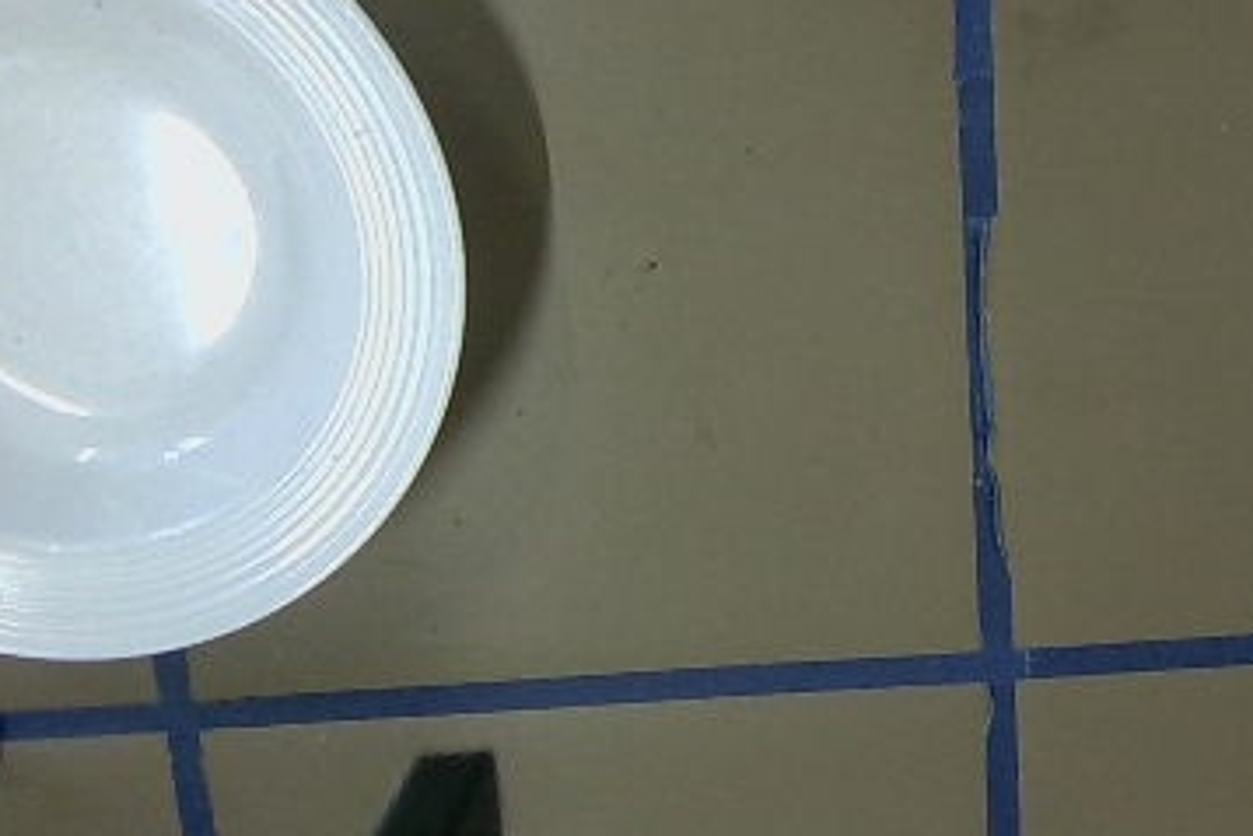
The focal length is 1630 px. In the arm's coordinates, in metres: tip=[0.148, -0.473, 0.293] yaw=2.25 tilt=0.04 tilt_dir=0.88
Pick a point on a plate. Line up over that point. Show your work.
Plate: at (99, 225)
Spot straight below the gripper: (900, 234)
Offset right in the image ≈ -0.221 m
Offset up in the image ≈ 0.008 m
Image right, in the arm's axes = (cos(yaw), sin(yaw)) = (cos(2.25), sin(2.25)) = (-0.628, 0.778)
Image up, in the arm's axes = (-sin(yaw), cos(yaw)) = (-0.778, -0.628)
Move = offset right × image right + offset up × image up = -0.221 × (-0.628, 0.778) + 0.008 × (-0.778, -0.628) = (0.133, -0.177) m
New position = tip + move = (0.148, -0.473) + (0.133, -0.177) = (0.281, -0.650) m
Distance to move = √(0.133² + (-0.177)²) = 0.221 m
Lined up before moving (within 0.02 m)? 0.221 ≥ 0.02, so no
